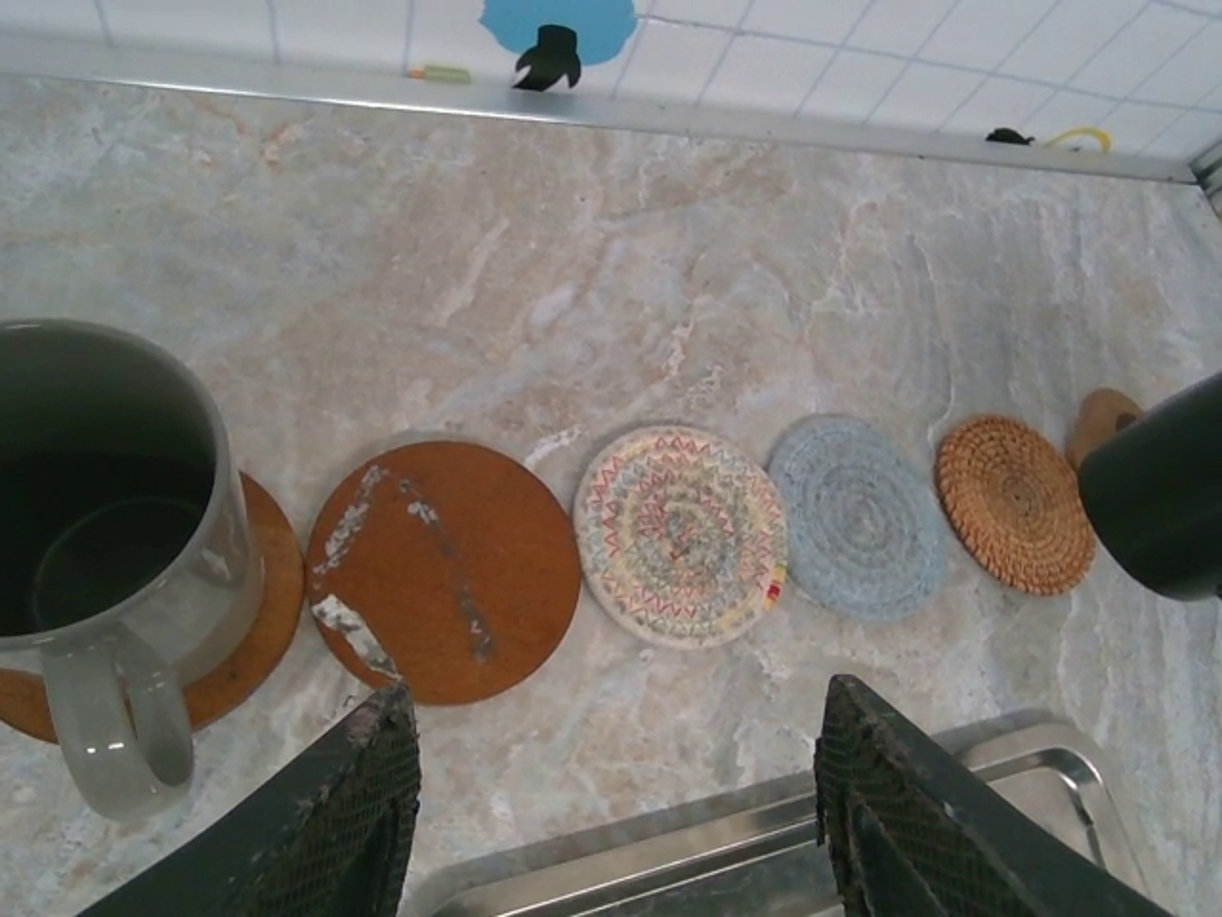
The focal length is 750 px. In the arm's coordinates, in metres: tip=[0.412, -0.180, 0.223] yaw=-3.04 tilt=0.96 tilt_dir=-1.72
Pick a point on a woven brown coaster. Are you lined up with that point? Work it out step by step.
Woven brown coaster: at (1016, 501)
Spot straight below the gripper: (430, 779)
Error right in the image ≈ 0.311 m
Error up in the image ≈ 0.145 m
Image right, in the arm's axes = (cos(yaw), sin(yaw)) = (cos(-3.04), sin(-3.04)) = (-0.995, -0.101)
Image up, in the arm's axes = (-sin(yaw), cos(yaw)) = (0.101, -0.995)
Move = error right · image right + error up · image up = 0.311 · (-0.995, -0.101) + 0.145 · (0.101, -0.995) = (-0.295, -0.176) m
Goal = tip + move = (0.412, -0.180) + (-0.295, -0.176) = (0.117, -0.356) m
Length of the move = √((-0.295)² + (-0.176)²) = 0.344 m
Lined up (within 0.02 m)? 0.344 ≥ 0.02, so no
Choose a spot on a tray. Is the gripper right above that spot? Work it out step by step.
Tray: at (764, 841)
Spot straight below the gripper: (430, 779)
Error right in the image ≈ 0.135 m
Error up in the image ≈ -0.024 m
Image right, in the arm's axes = (cos(yaw), sin(yaw)) = (cos(-3.04), sin(-3.04)) = (-0.995, -0.101)
Image up, in the arm's axes = (-sin(yaw), cos(yaw)) = (0.101, -0.995)
Move = error right · image right + error up · image up = 0.135 · (-0.995, -0.101) + (-0.024) · (0.101, -0.995) = (-0.137, 0.010) m
Goal = tip + move = (0.412, -0.180) + (-0.137, 0.010) = (0.275, -0.170) m
Length of the move = √((-0.137)² + 0.010²) = 0.137 m
Lined up (within 0.02 m)? 0.137 ≥ 0.02, so no
